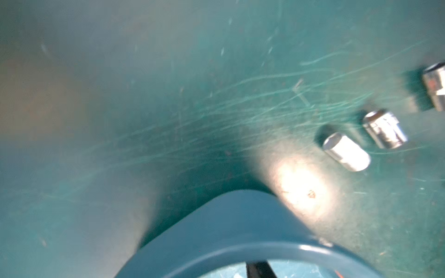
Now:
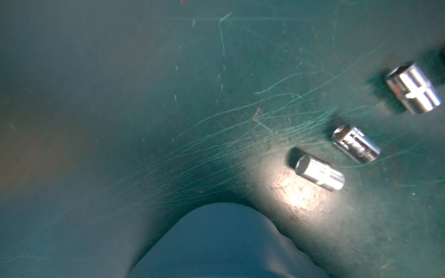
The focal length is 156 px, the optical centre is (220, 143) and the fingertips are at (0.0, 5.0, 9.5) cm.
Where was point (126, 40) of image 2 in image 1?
out of view
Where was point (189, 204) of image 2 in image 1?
[214, 164]
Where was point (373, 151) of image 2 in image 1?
[400, 139]
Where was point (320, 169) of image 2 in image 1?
[348, 147]
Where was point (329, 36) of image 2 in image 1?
[380, 21]
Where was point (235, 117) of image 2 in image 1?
[277, 83]
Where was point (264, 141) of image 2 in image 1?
[299, 113]
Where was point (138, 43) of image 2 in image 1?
out of view
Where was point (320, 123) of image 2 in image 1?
[354, 105]
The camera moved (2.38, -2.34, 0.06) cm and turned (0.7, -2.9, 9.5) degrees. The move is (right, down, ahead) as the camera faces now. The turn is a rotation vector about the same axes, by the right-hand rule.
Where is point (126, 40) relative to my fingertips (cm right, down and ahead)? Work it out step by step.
In image 1: out of view, so can't triangulate
Depth: about 8.5 cm
Right of the camera: about -5.2 cm
Down from the camera: about -5.3 cm
Offset = (right, down, depth) - fingertips = (-5.2, -5.3, 8.5) - (0.0, 5.0, 9.5) = (-5.2, -10.3, -1.0) cm
Is that point where the fingertips would close? no
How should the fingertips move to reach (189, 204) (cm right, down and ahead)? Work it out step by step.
In image 1: (214, 164)
Lens distortion: small, but non-square pixels can throw off triangulation
Depth: about 10.3 cm
Right of the camera: about -2.1 cm
Down from the camera: about 3.7 cm
Offset = (right, down, depth) - fingertips = (-2.1, 3.7, 10.3) - (0.0, 5.0, 9.5) = (-2.1, -1.3, 0.8) cm
Is that point where the fingertips would close? maybe
